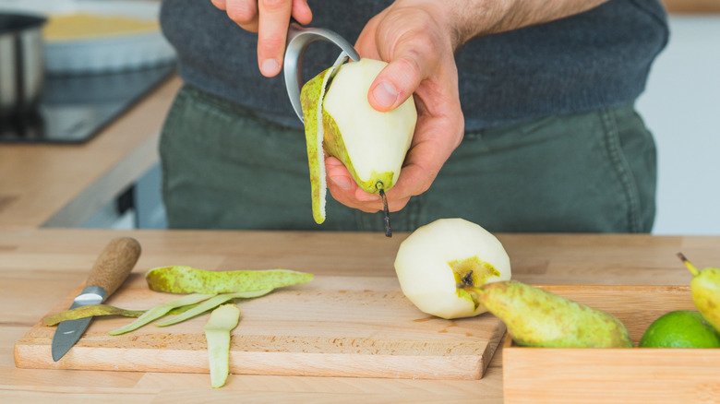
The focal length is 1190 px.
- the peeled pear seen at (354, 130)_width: 8 centimetres
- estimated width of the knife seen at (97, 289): 2 centimetres
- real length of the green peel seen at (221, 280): 12 centimetres
